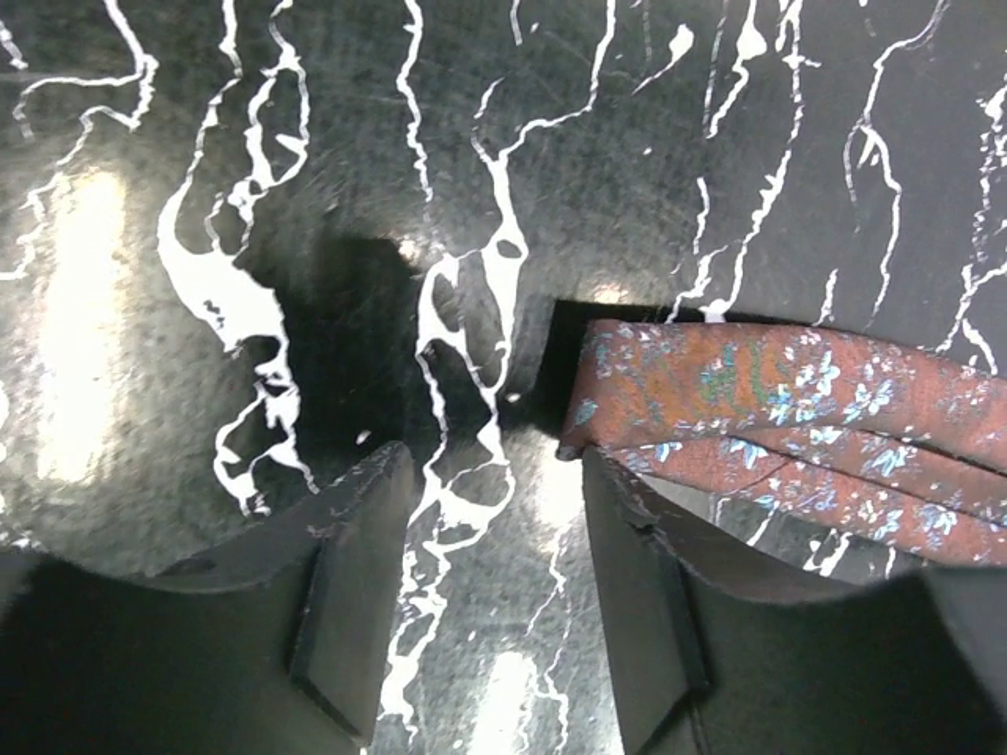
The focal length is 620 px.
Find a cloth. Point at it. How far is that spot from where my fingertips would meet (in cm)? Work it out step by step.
Where the fingertips would meet: at (497, 463), depth ≈ 14.9 cm
Cloth: at (861, 436), depth ≈ 19.8 cm
Forward = object depth − fingertip depth = 19.8 − 14.9 = 4.9 cm
Right of the fingertips ≈ 11.8 cm
Down from the fingertips ≈ -0.2 cm
Total distance = √(forward² + right² + down²) = √(4.9² + 11.8² + (-0.2)²) = 12.8 cm
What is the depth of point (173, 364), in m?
0.129
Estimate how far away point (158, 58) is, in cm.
11.3
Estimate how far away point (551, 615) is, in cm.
18.5
